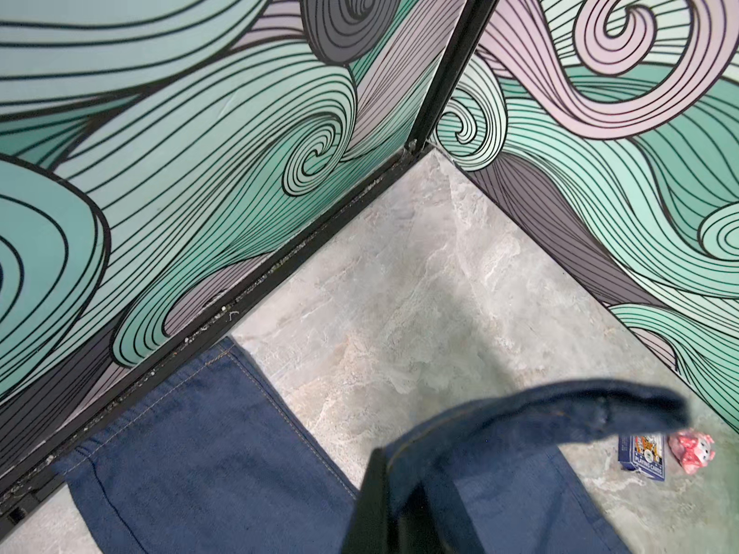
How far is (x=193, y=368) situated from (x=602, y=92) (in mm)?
566

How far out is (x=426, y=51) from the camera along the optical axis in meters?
0.40

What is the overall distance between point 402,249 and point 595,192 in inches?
11.93

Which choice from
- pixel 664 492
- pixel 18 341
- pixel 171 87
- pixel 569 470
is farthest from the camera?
pixel 664 492

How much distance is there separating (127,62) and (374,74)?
243 mm

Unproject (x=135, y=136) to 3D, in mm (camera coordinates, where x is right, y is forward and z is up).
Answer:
(-136, 192, 77)

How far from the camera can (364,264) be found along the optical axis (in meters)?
0.42

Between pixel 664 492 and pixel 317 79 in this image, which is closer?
pixel 317 79

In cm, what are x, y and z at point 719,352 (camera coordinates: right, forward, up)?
(56.1, 46.2, -11.2)

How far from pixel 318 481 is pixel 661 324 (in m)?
0.59

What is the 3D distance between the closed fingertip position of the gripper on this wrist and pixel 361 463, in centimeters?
27.8

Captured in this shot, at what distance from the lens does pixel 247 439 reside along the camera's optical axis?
1.042ft

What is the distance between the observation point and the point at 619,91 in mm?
368

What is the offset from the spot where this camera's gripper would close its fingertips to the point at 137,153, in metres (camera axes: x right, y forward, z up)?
(-0.146, 0.108, 0.124)

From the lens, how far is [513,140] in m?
0.48

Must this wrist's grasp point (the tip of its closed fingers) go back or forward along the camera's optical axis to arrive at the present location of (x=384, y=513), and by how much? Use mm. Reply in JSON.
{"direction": "back", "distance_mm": 26}

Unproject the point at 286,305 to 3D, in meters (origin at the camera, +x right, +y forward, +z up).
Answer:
(-0.098, 0.379, -0.033)

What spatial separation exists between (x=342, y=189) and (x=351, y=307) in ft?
0.64

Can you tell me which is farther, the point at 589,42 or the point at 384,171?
the point at 384,171

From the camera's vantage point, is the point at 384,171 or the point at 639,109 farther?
the point at 384,171

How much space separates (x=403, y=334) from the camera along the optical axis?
402 mm

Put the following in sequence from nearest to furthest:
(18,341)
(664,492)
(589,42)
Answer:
(18,341) → (589,42) → (664,492)

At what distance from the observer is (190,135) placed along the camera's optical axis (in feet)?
0.72

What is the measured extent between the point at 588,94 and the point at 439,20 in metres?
0.21

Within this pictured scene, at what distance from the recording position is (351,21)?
0.26 meters

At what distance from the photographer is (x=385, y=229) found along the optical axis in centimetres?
45.5

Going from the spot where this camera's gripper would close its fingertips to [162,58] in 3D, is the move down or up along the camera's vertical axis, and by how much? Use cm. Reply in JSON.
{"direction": "up", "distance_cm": 16.2}
